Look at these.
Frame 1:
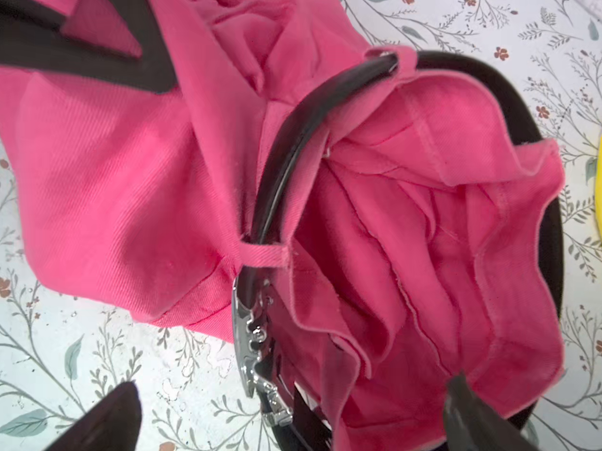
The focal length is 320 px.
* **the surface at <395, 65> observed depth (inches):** 6.3
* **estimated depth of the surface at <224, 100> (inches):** 5.6
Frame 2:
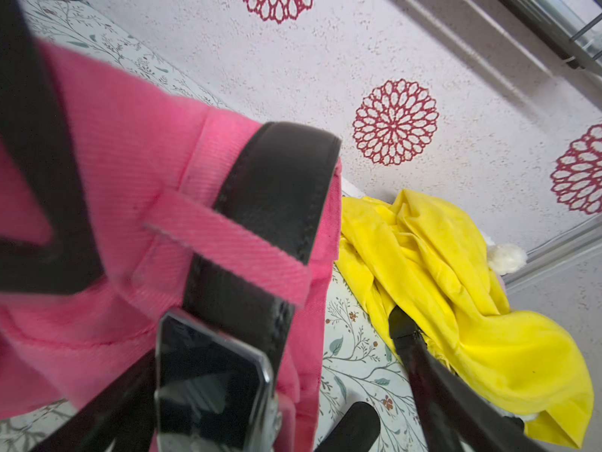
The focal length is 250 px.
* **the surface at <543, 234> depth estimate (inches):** 24.3
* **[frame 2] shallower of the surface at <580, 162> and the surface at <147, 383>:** surface at <147, 383>
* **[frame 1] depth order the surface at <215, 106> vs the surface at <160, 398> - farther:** surface at <160, 398>
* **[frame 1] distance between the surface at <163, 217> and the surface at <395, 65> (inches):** 5.4
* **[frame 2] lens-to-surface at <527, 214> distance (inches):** 23.7
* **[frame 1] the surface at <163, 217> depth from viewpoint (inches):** 6.5
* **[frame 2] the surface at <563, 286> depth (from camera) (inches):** 22.4
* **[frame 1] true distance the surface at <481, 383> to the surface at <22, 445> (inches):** 12.9
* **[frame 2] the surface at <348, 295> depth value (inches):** 16.5
